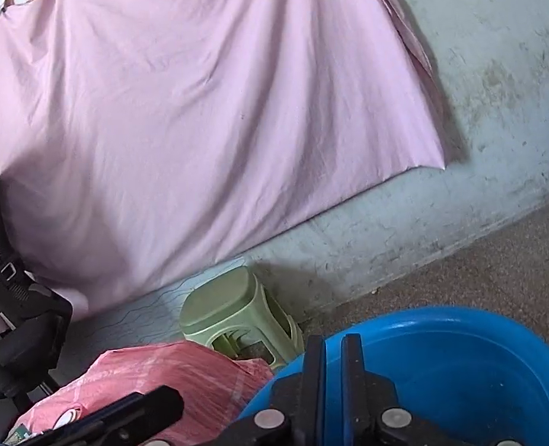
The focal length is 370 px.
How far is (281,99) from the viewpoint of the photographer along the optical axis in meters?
0.914

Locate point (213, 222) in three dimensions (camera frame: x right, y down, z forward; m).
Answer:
(-0.172, -0.002, 1.023)

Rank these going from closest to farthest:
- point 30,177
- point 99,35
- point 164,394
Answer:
point 164,394, point 99,35, point 30,177

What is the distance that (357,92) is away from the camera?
36.43 inches

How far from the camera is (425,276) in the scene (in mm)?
1062

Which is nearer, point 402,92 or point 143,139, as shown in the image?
point 402,92

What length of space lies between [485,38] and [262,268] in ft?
3.290

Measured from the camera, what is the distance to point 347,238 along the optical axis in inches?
42.46

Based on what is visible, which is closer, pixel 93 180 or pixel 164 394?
pixel 164 394

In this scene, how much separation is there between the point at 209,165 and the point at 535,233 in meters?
1.009

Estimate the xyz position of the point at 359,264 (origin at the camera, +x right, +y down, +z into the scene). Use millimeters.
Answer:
(264, 127, 1106)

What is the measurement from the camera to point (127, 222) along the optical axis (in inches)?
40.30

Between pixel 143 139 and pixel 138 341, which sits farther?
pixel 138 341

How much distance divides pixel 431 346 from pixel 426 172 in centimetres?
85.4

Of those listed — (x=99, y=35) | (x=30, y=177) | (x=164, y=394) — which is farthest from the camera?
(x=30, y=177)

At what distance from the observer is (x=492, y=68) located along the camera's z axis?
0.904 meters

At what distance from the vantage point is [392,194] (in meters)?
1.036

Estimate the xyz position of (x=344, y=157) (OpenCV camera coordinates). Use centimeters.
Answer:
(18.7, -18.1, 97.6)

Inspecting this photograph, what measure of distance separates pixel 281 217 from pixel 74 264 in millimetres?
692

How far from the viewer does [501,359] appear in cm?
20.9

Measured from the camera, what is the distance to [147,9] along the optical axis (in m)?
0.858

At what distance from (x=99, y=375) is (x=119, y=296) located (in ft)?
2.658

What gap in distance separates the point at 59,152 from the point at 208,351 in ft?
2.987
